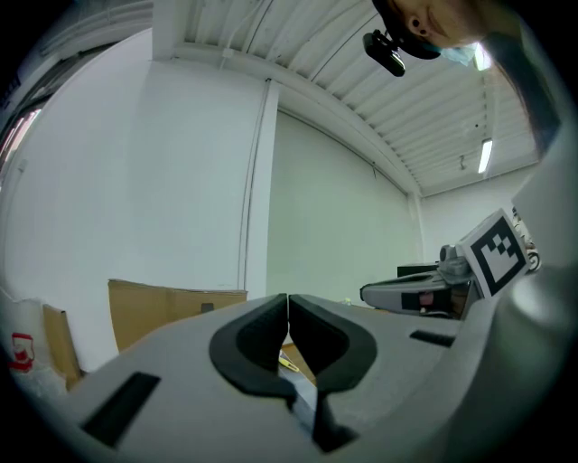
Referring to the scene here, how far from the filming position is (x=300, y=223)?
1.043 meters

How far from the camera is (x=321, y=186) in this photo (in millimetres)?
1258

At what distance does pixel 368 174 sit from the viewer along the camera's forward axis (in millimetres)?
1895

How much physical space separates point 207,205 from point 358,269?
144.9 centimetres

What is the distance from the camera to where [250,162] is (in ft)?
2.331

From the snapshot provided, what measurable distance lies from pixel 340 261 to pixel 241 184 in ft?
3.415

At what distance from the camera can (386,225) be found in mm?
1899

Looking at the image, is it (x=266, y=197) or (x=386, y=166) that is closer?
(x=266, y=197)

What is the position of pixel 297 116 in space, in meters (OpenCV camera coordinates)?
(0.098, -1.288, 1.286)

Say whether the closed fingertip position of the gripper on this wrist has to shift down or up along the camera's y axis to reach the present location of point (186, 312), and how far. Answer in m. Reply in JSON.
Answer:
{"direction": "down", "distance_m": 0.273}

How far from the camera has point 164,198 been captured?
18.52 inches

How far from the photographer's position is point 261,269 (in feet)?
1.984

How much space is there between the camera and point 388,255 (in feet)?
5.877

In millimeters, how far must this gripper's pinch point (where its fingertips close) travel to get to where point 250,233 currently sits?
538

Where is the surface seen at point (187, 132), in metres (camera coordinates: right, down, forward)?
(-0.560, -0.535, 0.552)

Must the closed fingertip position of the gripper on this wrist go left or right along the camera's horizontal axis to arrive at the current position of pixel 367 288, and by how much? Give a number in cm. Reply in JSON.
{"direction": "right", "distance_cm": 8.7}

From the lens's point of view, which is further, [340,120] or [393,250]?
[393,250]

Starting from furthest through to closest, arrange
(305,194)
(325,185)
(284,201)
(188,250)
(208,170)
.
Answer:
(325,185), (305,194), (284,201), (208,170), (188,250)

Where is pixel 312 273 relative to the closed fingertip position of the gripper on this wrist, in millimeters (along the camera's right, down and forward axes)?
(178, 290, 909)

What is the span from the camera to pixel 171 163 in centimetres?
49.9

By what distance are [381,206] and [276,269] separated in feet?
6.563

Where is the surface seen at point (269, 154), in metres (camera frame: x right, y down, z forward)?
(-0.116, -0.451, 0.752)

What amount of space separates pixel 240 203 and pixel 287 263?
1.697 feet

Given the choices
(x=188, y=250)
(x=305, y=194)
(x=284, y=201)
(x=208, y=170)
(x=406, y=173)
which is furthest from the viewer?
(x=406, y=173)

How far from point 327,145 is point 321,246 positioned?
1.240m

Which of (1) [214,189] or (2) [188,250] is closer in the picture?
(2) [188,250]

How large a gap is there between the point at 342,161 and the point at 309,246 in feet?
4.088
